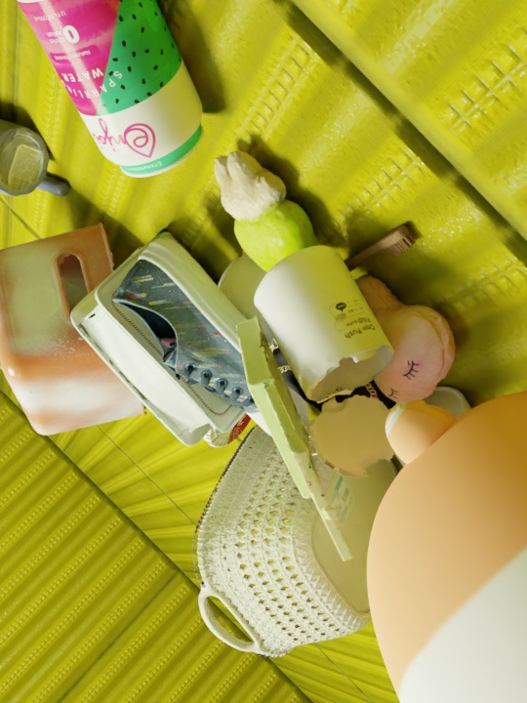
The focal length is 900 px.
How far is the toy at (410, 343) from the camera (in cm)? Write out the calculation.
Opposite edges: (374, 277), (397, 403)
Real size ≈ 10.2 cm
Size in the image = √((397 − 374)² + (403 − 277)²) = 128 px
Distance from the camera = focal length × real size / size in the image = 900 × 10.2 / 128 = 71.7 cm
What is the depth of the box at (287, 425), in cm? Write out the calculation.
Opposite edges: (239, 322), (342, 561)
Real size ≈ 20.9 cm
Size in the image = √((342 − 239)² + (561 − 322)²) = 260 px
Distance from the camera = focal length × real size / size in the image = 900 × 20.9 / 260 = 72.3 cm
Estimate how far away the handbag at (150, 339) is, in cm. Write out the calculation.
Opposite edges: (115, 270), (247, 417)
Real size ≈ 20.7 cm
Size in the image = √((247 − 115)² + (417 − 270)²) = 198 px
Distance from the camera = focal length × real size / size in the image = 900 × 20.7 / 198 = 94.1 cm
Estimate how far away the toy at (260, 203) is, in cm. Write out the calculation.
Opposite edges: (230, 152), (286, 257)
Real size ≈ 9.7 cm
Size in the image = √((286 − 230)² + (257 − 152)²) = 119 px
Distance from the camera = focal length × real size / size in the image = 900 × 9.7 / 119 = 73.4 cm
